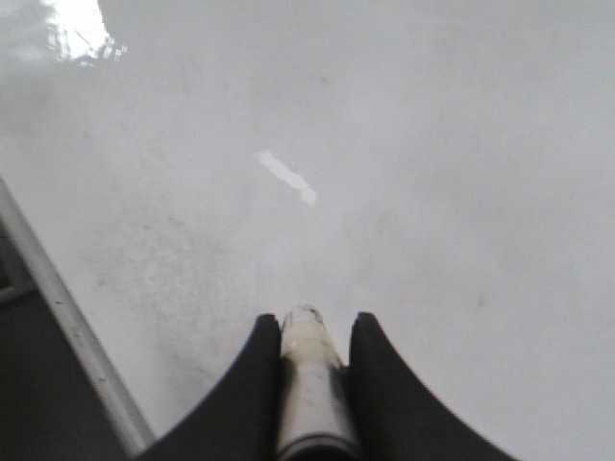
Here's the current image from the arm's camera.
Point 352,150 and point 410,207: distance (millimetres)? Roughly is fine. 50 mm
Need depth of point 352,150 from the camera. Answer in millimetres. Roughly is fine. Depth: 278 mm.
What distance separates point 551,16 from the camera (millimetres)? Roughly is fine. Roughly 239 mm.
Point 311,407 is how far from the camera (millimetres)? Roughly is fine. Roughly 82 mm.
From point 551,16, how far is point 311,407 (millimetres)? Roughly is fine. Roughly 239 mm in a straight line.
